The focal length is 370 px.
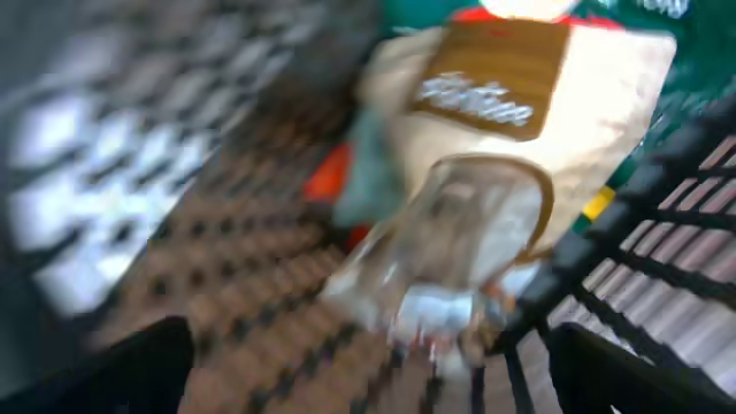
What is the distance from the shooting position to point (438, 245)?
0.219 metres

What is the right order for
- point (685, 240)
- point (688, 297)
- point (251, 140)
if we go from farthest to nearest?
point (251, 140) → point (685, 240) → point (688, 297)

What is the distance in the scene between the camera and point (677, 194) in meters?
0.239

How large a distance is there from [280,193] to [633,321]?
0.805ft

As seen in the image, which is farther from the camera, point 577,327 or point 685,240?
point 685,240

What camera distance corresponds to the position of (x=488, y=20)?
0.644ft

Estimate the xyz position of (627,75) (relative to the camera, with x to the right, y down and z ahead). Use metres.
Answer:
(0.119, -0.061, 0.171)

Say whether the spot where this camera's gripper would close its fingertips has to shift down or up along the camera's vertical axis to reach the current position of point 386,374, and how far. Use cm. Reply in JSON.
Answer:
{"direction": "down", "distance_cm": 6.8}

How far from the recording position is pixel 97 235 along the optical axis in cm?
18.8

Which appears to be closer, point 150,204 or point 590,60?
point 590,60

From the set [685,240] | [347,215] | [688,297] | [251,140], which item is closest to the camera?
[688,297]

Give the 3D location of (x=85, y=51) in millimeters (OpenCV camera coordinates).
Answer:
(-126, -69, 164)

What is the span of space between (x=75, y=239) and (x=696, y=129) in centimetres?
37.9

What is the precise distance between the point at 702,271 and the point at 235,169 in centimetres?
27.3

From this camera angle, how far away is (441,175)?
20.1cm

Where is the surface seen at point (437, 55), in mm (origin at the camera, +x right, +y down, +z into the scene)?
(36, -81, 199)

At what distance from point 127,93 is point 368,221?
17.1 centimetres

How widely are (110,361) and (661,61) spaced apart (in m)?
0.228

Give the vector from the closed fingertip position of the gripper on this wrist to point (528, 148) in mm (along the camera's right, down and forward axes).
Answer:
(77, -62, 84)

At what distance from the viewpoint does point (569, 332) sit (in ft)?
0.278

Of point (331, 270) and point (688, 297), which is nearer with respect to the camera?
point (688, 297)

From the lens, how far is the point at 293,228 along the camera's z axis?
29.6cm

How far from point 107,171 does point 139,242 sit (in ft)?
0.132

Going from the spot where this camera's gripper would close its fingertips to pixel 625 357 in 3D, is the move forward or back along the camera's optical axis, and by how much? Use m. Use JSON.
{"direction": "back", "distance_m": 0.025}

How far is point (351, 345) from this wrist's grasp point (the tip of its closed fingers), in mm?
144

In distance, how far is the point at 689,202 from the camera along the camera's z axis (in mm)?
223

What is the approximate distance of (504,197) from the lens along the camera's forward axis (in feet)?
0.657
